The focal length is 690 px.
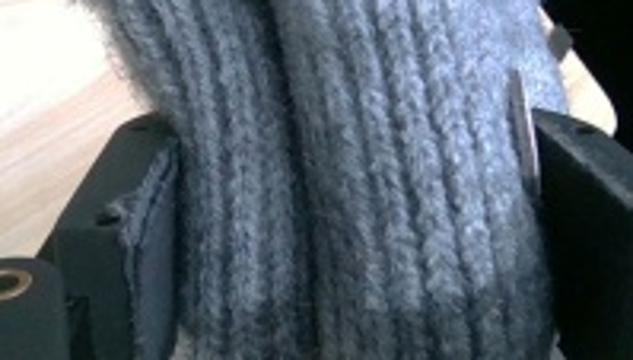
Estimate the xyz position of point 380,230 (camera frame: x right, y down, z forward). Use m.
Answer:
(0.007, 0.006, 0.082)

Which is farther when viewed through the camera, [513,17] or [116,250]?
[513,17]

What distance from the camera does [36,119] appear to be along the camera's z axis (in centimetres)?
25.8

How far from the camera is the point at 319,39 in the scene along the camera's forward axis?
8.3cm

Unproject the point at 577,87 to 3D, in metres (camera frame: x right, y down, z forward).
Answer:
(0.207, -0.074, 0.551)

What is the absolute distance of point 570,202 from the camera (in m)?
0.09

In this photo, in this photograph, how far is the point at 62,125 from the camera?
264mm

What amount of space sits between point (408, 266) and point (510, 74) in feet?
0.09

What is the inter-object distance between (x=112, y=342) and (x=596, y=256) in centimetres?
5.4

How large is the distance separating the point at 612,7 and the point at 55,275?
591mm

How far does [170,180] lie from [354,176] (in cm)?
2.3

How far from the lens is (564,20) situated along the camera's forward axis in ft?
1.98

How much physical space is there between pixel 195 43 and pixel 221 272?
0.03 m

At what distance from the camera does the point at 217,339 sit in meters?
0.09

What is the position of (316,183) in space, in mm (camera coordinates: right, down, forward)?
(0, 0, 87)

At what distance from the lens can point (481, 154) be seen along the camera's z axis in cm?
8.3

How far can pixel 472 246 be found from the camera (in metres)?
0.08

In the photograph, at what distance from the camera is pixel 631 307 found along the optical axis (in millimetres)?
75
